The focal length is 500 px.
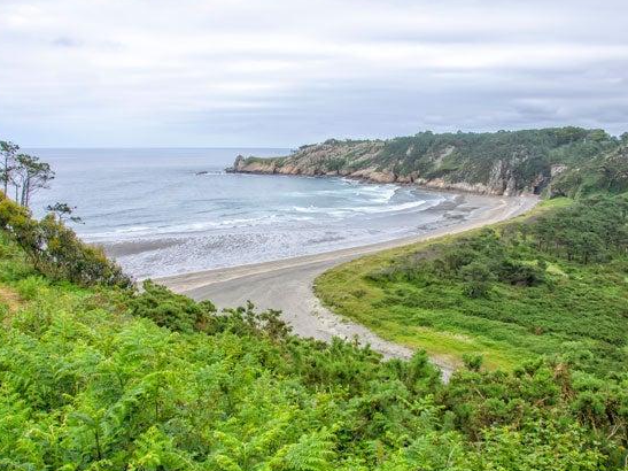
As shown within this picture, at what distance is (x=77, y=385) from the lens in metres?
6.91

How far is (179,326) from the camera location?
58.2 feet

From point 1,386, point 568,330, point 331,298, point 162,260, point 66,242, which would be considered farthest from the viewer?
point 162,260

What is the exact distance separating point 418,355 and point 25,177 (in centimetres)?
5149

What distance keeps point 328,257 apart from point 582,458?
4075cm

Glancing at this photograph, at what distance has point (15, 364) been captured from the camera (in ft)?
23.6

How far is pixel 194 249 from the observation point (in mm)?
52678

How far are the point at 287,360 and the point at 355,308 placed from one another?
777 inches

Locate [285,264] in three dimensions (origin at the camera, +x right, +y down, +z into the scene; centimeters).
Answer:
(-274, 281, 4734)

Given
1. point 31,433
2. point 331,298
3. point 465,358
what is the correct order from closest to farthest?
point 31,433
point 465,358
point 331,298

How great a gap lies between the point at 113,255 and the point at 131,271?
257 inches

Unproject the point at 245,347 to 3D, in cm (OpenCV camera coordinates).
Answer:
(-203, 330, 1457)

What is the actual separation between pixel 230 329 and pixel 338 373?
243 inches

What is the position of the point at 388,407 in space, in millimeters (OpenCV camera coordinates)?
(1542, 3550, 10261)

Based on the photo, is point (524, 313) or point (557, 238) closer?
point (524, 313)

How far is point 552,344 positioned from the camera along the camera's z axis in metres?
28.3

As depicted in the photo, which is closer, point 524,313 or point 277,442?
point 277,442

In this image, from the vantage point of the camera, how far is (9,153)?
48.2m

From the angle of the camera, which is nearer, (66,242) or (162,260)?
(66,242)

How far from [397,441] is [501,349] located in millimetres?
22615

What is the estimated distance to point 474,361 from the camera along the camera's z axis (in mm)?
16134

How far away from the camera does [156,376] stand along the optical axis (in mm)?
6196

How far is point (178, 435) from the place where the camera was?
19.1ft
